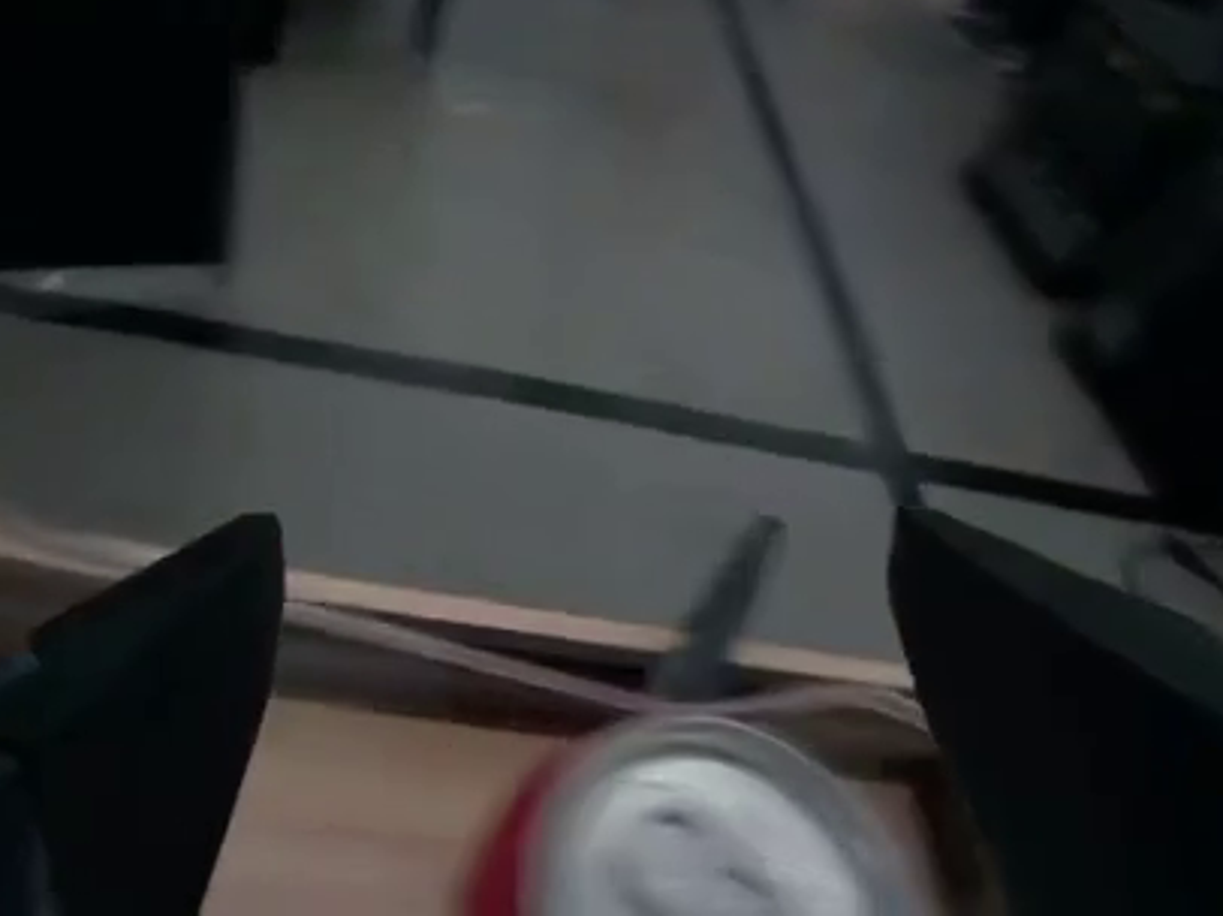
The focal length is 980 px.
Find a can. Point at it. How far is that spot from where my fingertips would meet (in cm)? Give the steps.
Where the fingertips would meet: at (573, 545), depth ≈ 10.9 cm
Can: at (682, 821), depth ≈ 13.7 cm
Forward = object depth - fingertip depth = 13.7 - 10.9 = 2.8 cm
Right of the fingertips ≈ 1.8 cm
Down from the fingertips ≈ 4.4 cm
Total distance = √(forward² + right² + down²) = √(2.8² + 1.8² + 4.4²) = 5.5 cm
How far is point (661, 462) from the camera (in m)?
1.561
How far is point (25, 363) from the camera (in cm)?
142.4
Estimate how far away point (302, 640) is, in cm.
27.2
